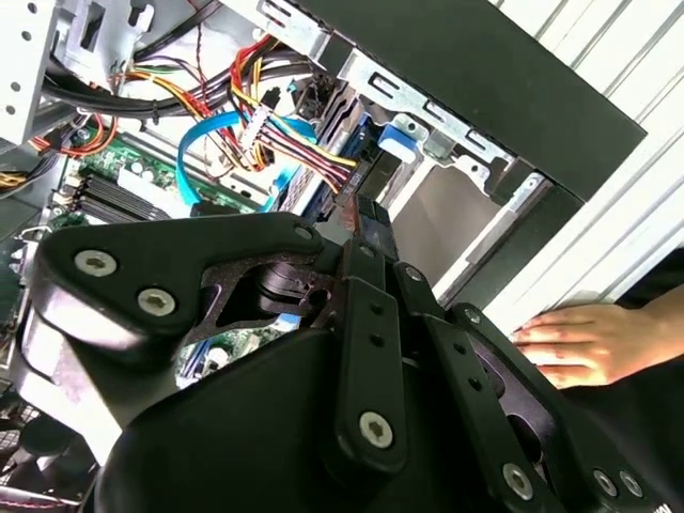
> Estimate how far the surface at x=356, y=486 lies from the surface at x=446, y=352 in the physical scene. In centimeters, please.
3.9 cm
> Estimate how far the surface at x=610, y=425 lies from the surface at x=165, y=153 in the physical scene. In centimeters, please.
64.1 cm
> Estimate how far the surface at x=307, y=434 lies from the surface at x=393, y=417 in the physical scene. In centimeters, please.
1.4 cm
> Checking: how far is the surface at x=393, y=417 from my camera right now? In centimeters, please.
6.8 cm
> How far away from the viewer does the surface at x=446, y=352 sit? In centimeters, please.
9.1 cm
> closer one? the surface at x=610, y=425 / the surface at x=165, y=153
the surface at x=165, y=153
> Figure out whether the surface at x=241, y=276 or the surface at x=307, y=434 is nearer the camera.
the surface at x=307, y=434
> Depth to the surface at x=356, y=486, please. In centimeters, please.
6.1 cm
